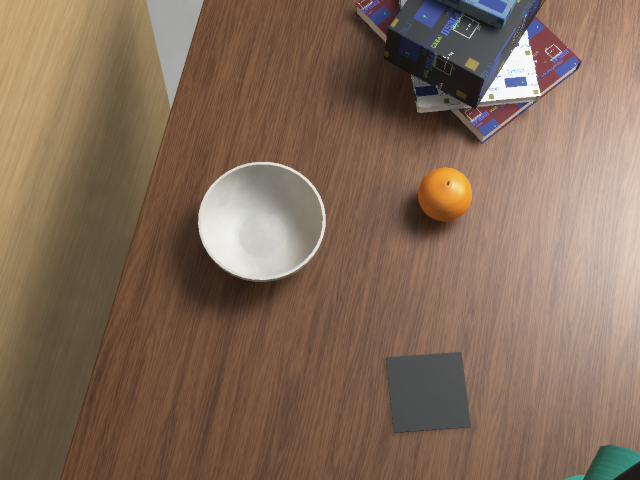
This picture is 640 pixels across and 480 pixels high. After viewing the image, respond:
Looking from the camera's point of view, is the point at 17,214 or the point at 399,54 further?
the point at 17,214

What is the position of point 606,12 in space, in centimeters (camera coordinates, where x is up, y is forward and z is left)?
(27.8, 141.2, -35.0)

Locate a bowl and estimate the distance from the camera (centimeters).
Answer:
(261, 221), 130.2 centimeters

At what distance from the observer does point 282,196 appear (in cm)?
130.3

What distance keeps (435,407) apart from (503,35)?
1.363 ft

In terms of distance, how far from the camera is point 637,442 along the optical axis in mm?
1223

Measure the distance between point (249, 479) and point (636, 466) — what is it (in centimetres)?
44.4

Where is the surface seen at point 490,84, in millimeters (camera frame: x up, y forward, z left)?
(179, 1327, -196)

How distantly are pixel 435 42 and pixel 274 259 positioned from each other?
0.980ft

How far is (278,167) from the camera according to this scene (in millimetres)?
1278

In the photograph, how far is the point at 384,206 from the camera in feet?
4.315

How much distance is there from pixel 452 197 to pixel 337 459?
30.9 cm

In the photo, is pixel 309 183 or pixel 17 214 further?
pixel 17 214

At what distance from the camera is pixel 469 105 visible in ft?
4.340

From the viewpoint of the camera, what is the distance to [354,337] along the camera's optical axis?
125.9 centimetres

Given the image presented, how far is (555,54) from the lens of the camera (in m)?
1.366

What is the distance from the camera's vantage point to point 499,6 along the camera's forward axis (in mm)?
1267

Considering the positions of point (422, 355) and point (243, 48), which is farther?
point (243, 48)
